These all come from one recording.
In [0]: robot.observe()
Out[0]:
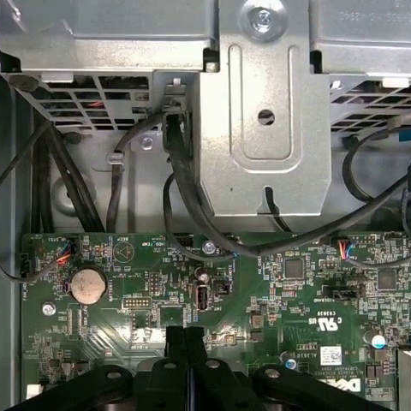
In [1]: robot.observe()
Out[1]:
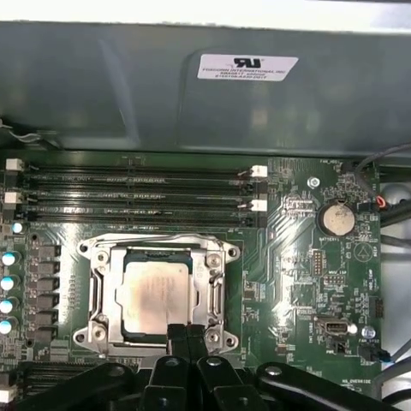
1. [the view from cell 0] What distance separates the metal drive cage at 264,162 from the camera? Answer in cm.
12.2cm
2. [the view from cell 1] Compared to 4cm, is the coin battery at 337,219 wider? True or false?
false
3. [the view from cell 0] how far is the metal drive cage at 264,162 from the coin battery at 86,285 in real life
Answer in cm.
12.3cm
